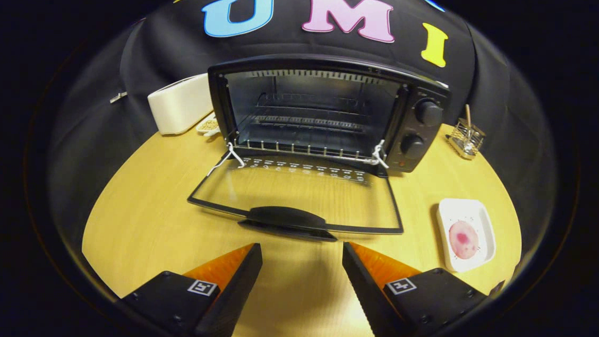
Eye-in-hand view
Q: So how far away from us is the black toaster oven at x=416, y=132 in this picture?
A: 212 millimeters.
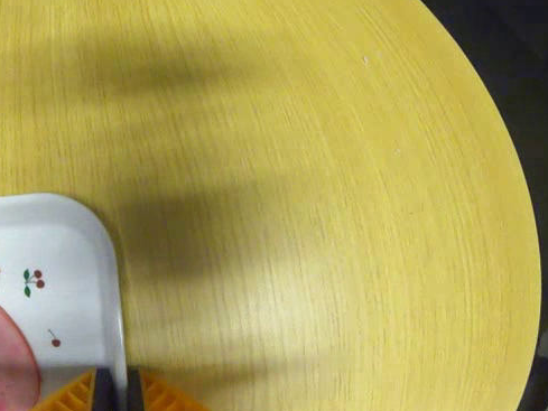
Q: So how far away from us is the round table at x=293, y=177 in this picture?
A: 176 millimeters.
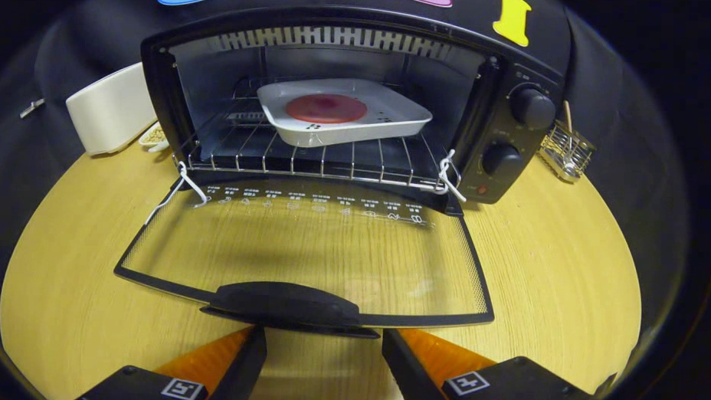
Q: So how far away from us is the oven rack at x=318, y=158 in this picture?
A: 226 millimeters.
